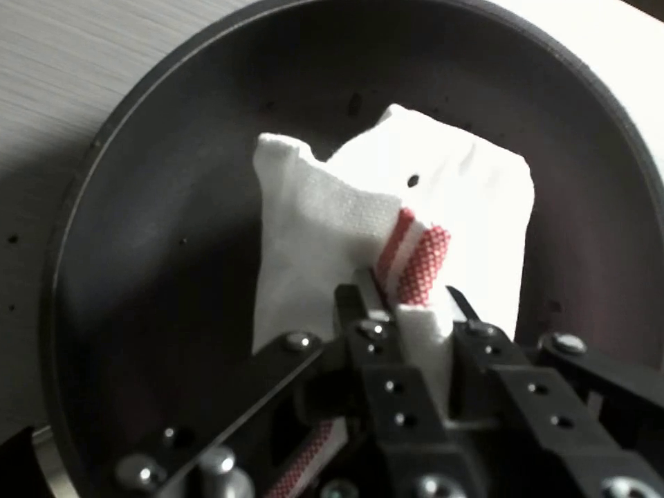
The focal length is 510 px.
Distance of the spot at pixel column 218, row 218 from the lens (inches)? 10.4
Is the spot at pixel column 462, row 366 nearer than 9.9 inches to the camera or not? yes
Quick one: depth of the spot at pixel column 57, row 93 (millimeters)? 243
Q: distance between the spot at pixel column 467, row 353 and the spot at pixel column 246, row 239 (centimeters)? 16.9
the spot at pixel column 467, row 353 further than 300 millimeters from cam no
